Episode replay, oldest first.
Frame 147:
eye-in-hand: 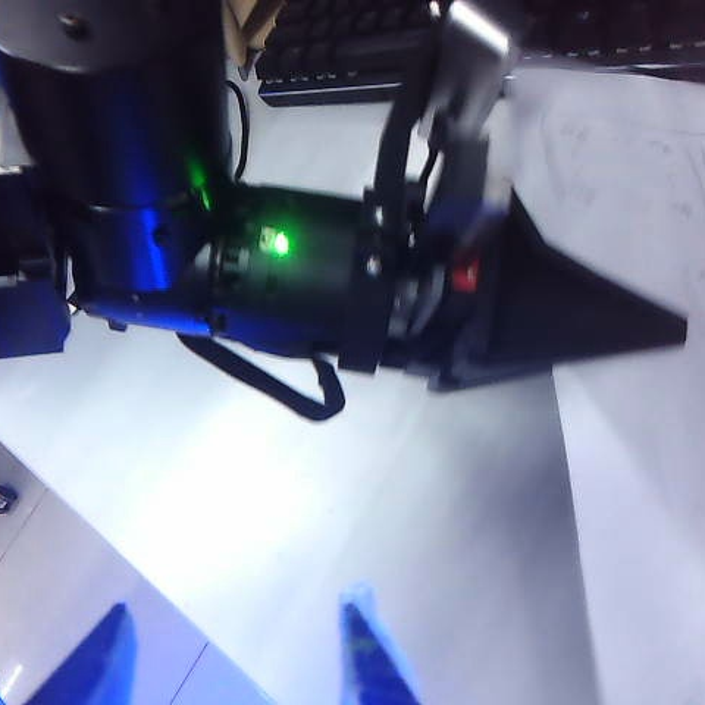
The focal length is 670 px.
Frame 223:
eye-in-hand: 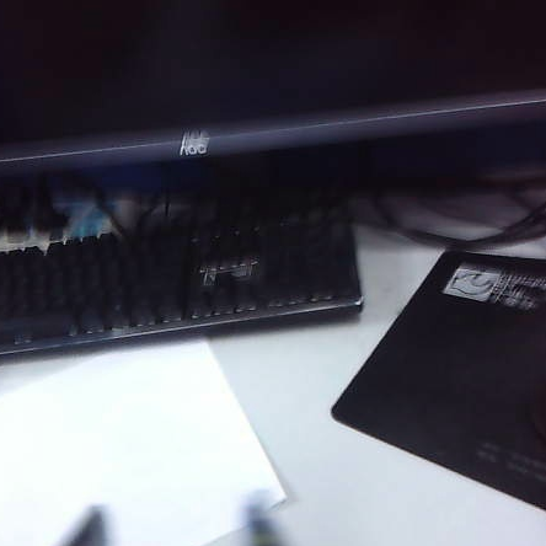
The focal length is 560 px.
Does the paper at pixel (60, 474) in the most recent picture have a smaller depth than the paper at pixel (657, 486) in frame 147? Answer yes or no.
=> No.
